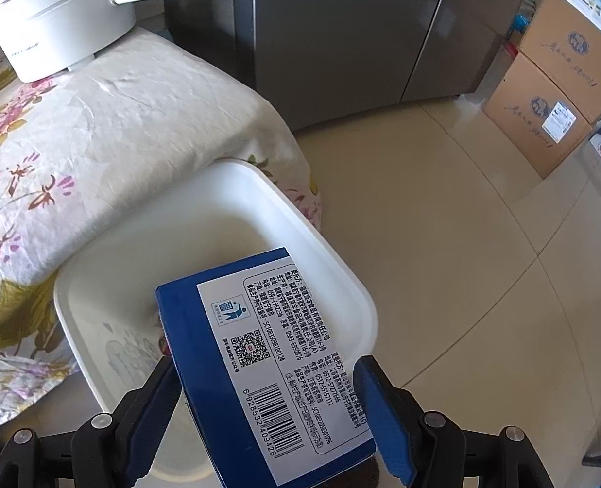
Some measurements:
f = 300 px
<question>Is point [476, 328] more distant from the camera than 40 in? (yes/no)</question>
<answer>no</answer>
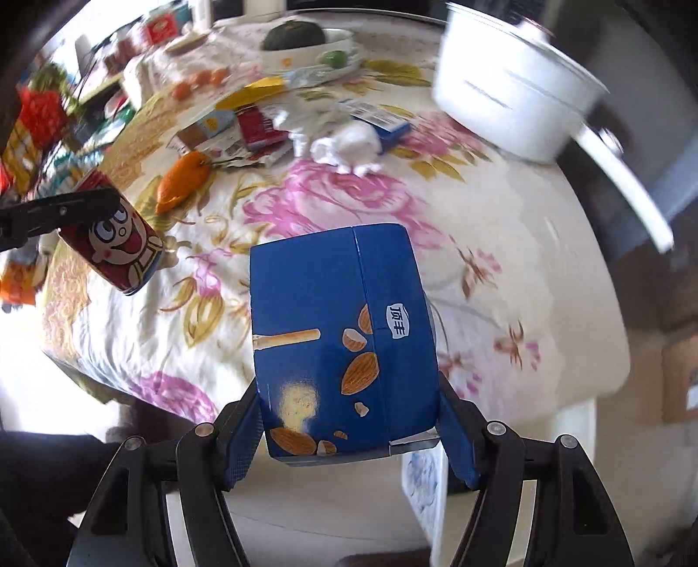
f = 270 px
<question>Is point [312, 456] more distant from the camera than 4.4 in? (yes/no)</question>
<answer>no</answer>
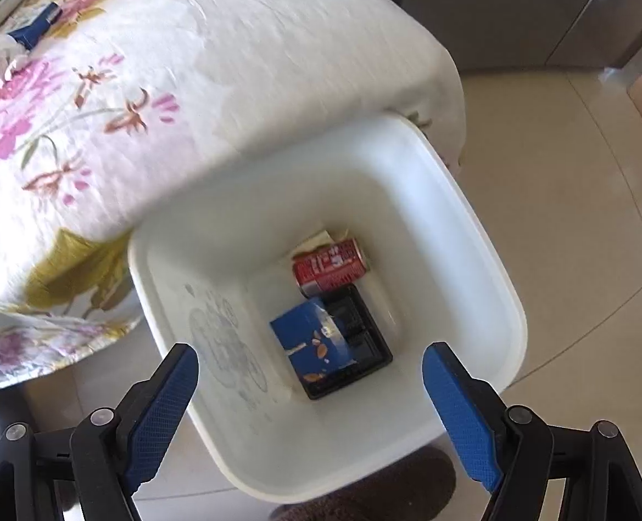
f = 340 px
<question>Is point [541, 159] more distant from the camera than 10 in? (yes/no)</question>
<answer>yes</answer>
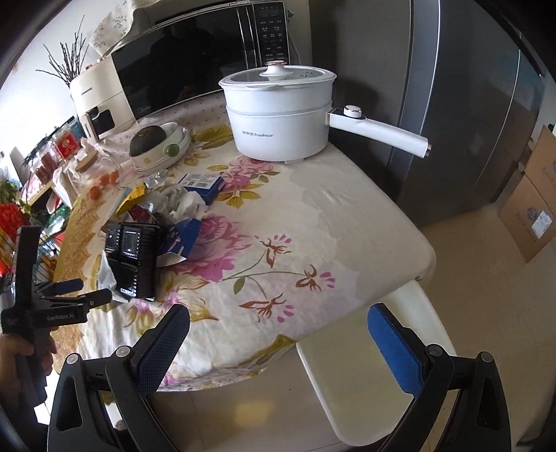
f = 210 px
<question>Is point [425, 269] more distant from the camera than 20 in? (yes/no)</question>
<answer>no</answer>
